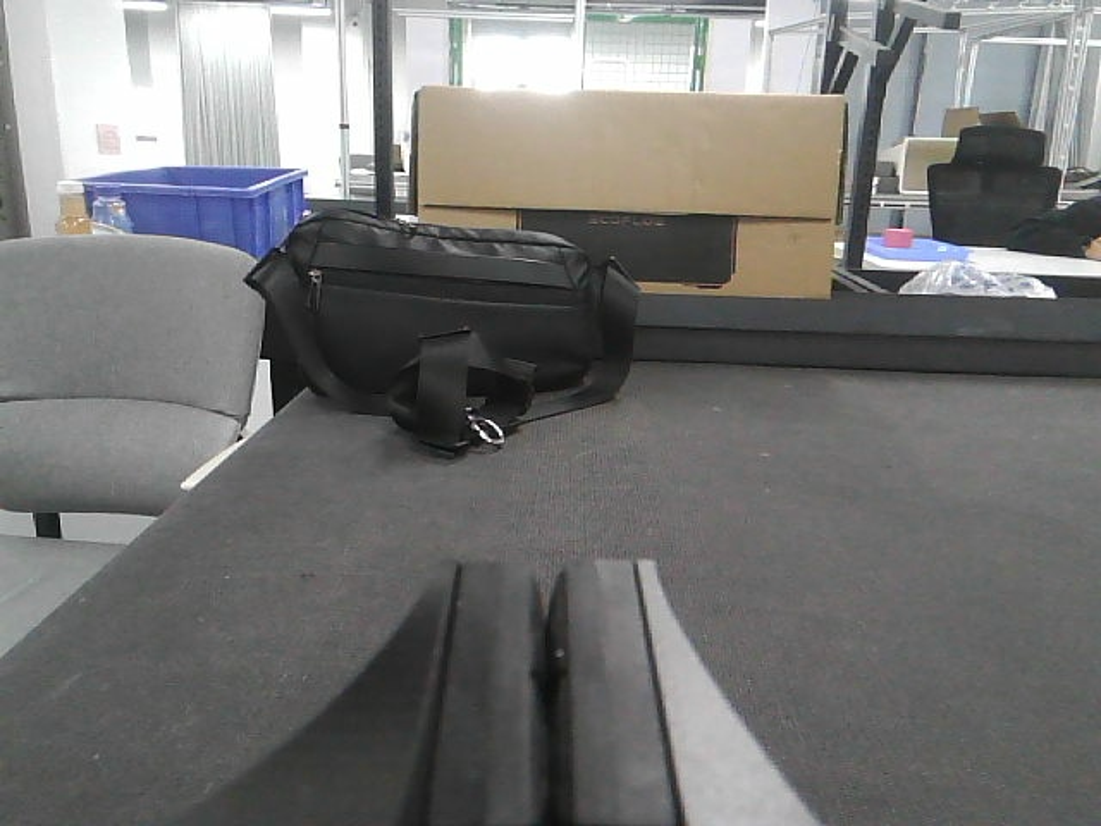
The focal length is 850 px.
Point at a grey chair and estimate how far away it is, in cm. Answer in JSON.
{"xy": [104, 369], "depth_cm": 117.8}
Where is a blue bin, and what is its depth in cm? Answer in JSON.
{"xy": [191, 205], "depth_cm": 143.2}
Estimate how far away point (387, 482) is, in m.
0.60
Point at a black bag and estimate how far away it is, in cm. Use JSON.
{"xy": [439, 317], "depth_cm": 76.4}
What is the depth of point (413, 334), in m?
0.76
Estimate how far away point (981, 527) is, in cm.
54.3
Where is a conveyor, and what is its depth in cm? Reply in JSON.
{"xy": [826, 518], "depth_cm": 54.8}
